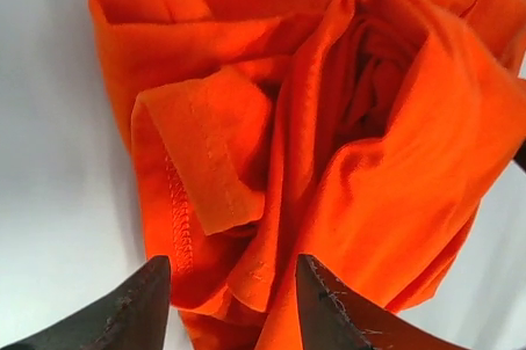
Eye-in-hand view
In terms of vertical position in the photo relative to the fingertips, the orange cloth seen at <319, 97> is further up.
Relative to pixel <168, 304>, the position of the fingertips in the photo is higher.
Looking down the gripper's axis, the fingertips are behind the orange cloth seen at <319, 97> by 5.4 centimeters.
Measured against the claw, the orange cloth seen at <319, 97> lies right.
